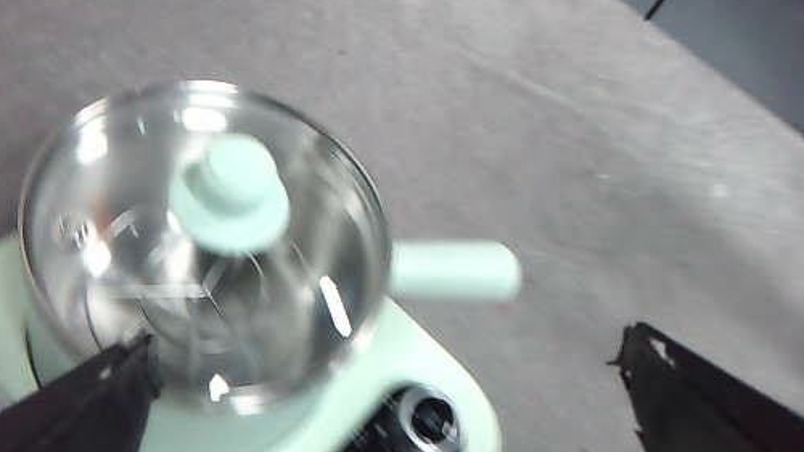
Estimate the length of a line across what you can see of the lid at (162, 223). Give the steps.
Real size ≈ 15.4 cm
Edges: (28, 176), (378, 300)
Size in the image = √((378 - 28)² + (300 - 176)²) = 371 px
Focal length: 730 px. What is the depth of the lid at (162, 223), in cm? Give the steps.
Distance = focal length × real size / size in the image = 730 × 15.4 / 371 = 30.3 cm
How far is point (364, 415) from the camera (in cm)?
38.1
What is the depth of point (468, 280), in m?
0.39
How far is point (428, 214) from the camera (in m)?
0.56
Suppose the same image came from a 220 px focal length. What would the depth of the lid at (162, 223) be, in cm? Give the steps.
Distance = focal length × real size / size in the image = 220 × 15.4 / 371 = 9.1 cm
